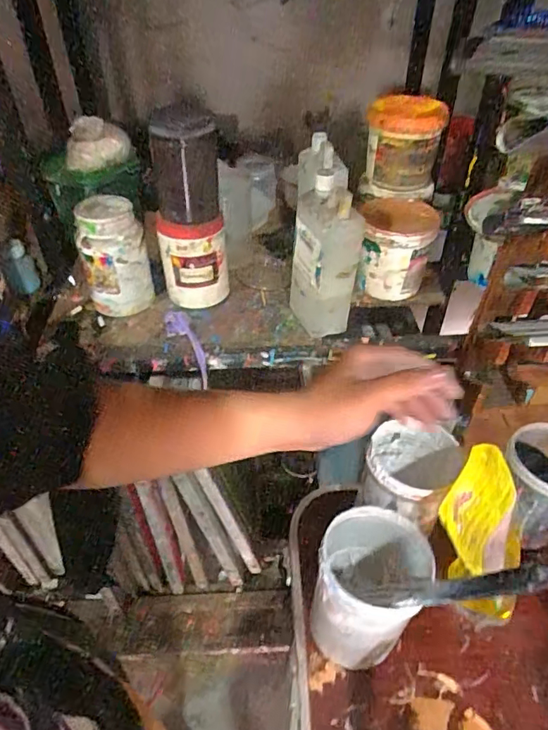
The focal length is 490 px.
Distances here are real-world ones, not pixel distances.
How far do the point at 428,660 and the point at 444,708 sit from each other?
0.042m

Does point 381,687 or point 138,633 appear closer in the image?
point 381,687

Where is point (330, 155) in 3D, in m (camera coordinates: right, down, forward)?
(0.087, -0.323, 0.762)

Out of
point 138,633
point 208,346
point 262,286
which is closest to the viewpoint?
point 208,346

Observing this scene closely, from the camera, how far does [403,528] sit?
1.489 feet

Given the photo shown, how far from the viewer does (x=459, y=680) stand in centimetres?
49.1

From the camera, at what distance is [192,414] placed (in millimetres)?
349

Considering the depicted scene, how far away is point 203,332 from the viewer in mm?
762

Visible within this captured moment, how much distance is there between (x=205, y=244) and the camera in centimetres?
72.1

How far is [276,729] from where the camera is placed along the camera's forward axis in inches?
40.98

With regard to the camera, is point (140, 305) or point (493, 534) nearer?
point (493, 534)

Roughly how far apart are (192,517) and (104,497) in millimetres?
176

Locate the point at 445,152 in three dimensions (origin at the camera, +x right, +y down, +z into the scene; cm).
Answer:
(27.9, -34.6, 80.3)

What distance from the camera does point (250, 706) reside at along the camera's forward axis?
106.8 cm

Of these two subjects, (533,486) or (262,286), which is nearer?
(533,486)

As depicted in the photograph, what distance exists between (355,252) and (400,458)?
0.267 metres

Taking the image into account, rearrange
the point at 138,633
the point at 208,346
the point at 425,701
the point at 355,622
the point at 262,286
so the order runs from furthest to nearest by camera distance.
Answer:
1. the point at 138,633
2. the point at 262,286
3. the point at 208,346
4. the point at 425,701
5. the point at 355,622

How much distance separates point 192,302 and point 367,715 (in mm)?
583

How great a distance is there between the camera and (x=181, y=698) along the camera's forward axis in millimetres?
1071

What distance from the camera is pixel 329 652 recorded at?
498 mm

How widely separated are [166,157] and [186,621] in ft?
3.016

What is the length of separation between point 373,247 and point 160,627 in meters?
0.885

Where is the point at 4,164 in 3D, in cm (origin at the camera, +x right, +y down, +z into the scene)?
(-42.4, -31.5, 77.5)
